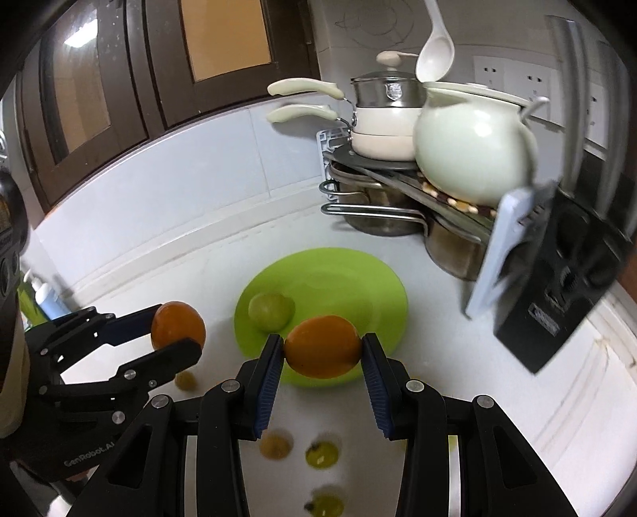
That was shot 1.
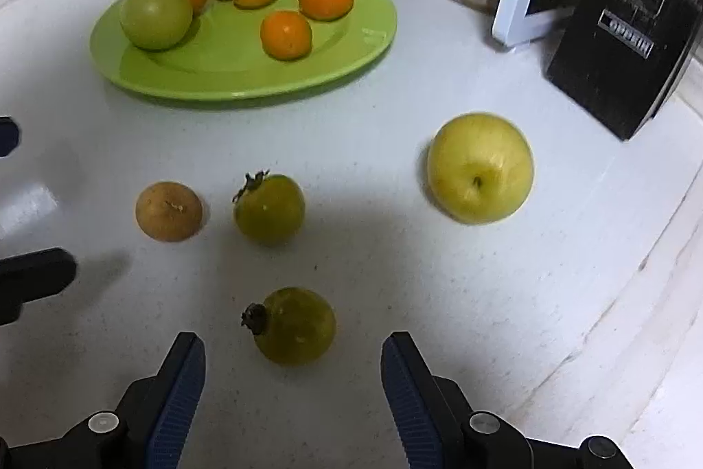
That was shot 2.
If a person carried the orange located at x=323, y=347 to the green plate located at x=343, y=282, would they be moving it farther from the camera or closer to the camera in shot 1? farther
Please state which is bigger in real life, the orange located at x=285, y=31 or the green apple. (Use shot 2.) the green apple
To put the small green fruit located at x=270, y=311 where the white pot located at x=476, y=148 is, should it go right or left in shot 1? right
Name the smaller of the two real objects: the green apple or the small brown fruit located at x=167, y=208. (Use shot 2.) the small brown fruit
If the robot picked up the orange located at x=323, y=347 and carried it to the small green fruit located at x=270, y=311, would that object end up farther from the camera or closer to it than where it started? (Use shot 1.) farther
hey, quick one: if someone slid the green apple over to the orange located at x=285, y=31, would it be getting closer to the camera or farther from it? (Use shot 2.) farther
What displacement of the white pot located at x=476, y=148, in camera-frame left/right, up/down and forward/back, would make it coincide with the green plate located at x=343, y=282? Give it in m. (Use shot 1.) left by 0.112 metres, down by 0.129 metres, forward by 0.174 metres
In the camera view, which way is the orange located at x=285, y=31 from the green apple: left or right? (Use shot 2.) left
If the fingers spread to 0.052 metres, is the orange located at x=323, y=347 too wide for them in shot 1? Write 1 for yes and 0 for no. 0
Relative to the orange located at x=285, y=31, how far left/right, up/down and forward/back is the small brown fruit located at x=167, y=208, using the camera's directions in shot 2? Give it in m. left by 0.046 metres, down by 0.109 metres, back by 0.069 metres
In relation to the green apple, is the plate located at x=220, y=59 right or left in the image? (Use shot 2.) left
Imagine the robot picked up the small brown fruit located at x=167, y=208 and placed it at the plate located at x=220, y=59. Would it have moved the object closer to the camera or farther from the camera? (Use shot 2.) farther
